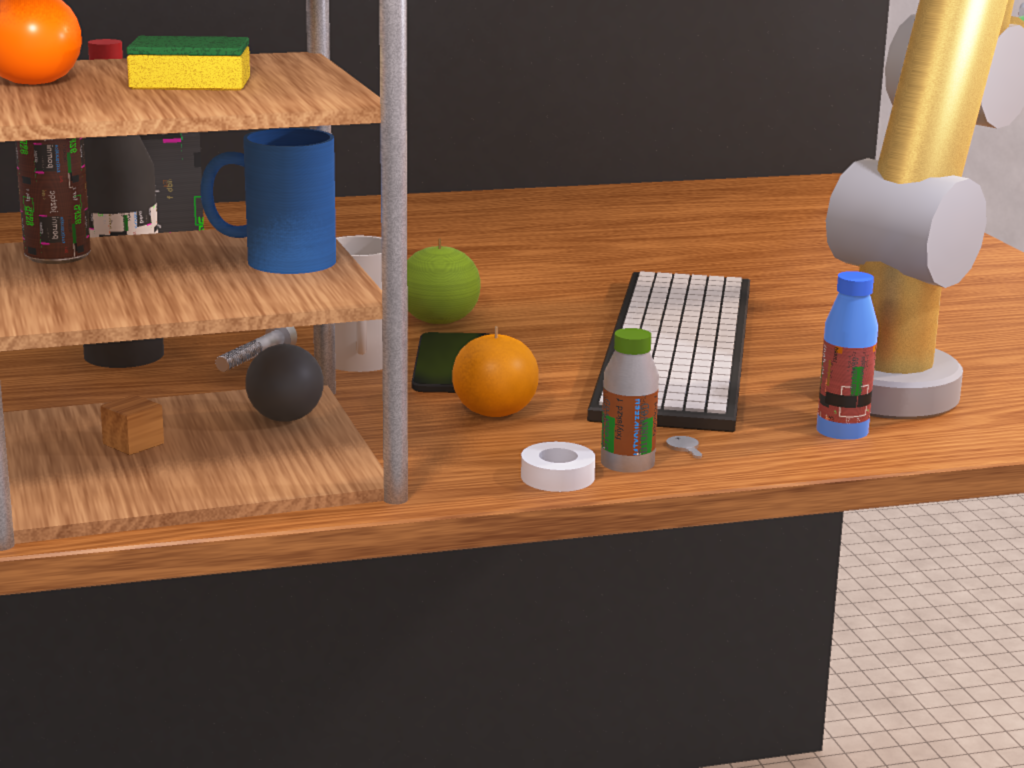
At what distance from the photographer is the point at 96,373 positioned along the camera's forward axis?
1648 millimetres

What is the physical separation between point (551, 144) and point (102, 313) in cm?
114.3

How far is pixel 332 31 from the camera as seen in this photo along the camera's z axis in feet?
7.295

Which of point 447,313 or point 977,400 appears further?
point 447,313

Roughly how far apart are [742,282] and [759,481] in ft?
1.709

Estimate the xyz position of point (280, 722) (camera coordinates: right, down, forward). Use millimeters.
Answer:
(-335, 490, 2540)

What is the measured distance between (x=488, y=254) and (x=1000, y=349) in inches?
23.86

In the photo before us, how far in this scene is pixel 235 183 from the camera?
2.257 meters

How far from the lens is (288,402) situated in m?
1.477

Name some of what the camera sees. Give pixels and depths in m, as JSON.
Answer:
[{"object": "bottle", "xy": [630, 404], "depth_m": 1.425}, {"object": "can", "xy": [53, 199], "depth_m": 1.395}]

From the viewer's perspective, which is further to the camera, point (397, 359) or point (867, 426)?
point (867, 426)

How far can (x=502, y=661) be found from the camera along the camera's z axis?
2603 millimetres

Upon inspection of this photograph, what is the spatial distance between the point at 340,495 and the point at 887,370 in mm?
527

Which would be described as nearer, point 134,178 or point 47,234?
point 47,234

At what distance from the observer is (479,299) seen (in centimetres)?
188.7

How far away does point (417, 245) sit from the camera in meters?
2.085

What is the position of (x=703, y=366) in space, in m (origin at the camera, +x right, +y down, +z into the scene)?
(0.180, -0.016, 1.646)

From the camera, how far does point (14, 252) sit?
4.747 ft
